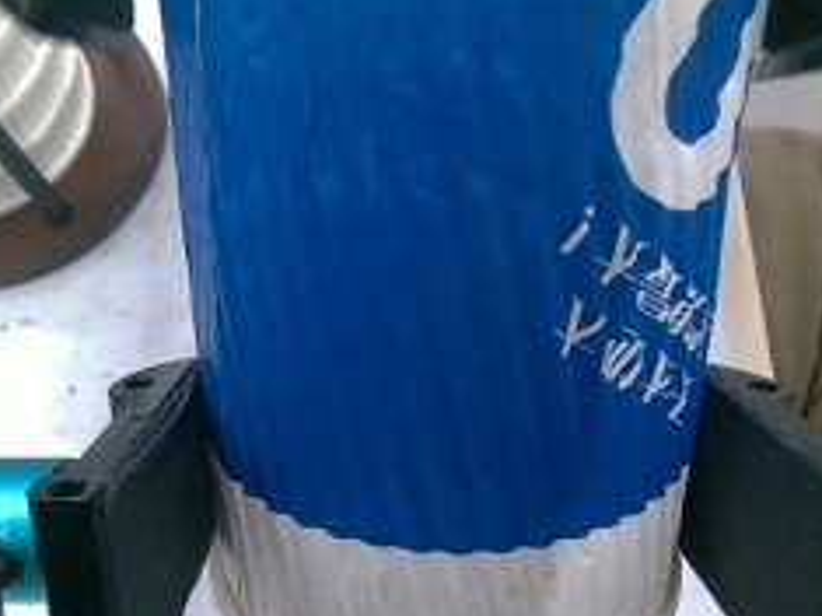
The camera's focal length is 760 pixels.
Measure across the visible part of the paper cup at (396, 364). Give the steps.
Actual size: about 5.3 cm
Opposite edges: (204, 364), (701, 364)
Size in the image = 701 - 204 = 497 px
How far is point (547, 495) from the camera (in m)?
0.078
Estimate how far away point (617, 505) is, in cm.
8.2
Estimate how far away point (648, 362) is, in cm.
7.6
